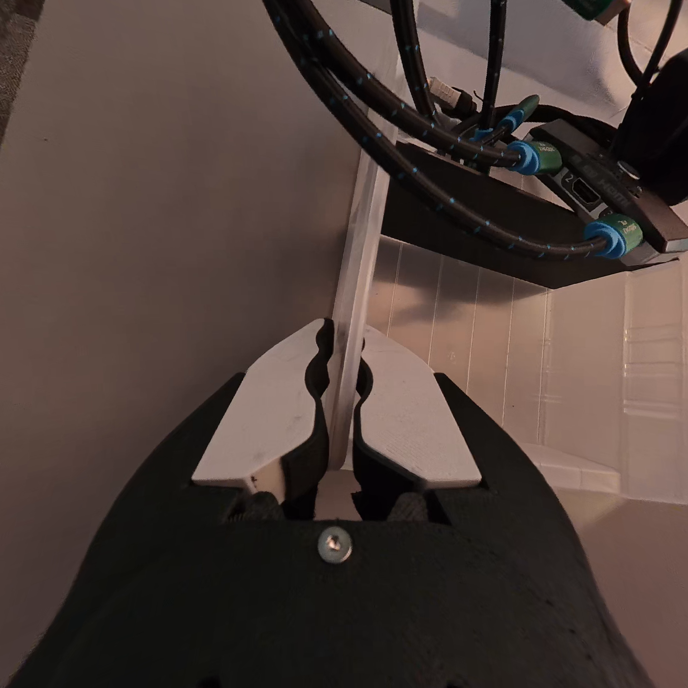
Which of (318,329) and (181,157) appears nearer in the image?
(318,329)

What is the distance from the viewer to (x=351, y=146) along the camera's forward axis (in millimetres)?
210

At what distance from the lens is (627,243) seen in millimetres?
123

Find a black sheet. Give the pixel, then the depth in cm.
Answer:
(465, 230), 9.6 cm

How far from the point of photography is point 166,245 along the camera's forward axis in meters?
0.170

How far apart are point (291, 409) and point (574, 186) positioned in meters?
0.177

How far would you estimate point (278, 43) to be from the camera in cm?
20.3

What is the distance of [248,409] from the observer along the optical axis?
0.081m

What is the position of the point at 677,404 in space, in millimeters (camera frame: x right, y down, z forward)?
(319, 58, 276)

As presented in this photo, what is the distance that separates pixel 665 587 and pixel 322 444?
37.5cm

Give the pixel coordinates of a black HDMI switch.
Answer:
(581, 182)

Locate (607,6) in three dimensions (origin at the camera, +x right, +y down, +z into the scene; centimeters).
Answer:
(14.1, -18.1, 15.5)

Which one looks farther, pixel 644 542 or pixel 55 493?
pixel 644 542

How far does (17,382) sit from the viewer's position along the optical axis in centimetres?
14.5

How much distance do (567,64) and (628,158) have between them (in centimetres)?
21.7

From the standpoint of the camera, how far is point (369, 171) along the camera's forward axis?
4.81 inches

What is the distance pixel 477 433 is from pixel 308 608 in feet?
0.174

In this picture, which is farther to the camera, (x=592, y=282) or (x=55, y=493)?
(x=592, y=282)

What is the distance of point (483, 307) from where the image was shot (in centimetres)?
22.8

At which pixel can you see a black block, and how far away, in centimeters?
[651,130], 14.9 centimeters
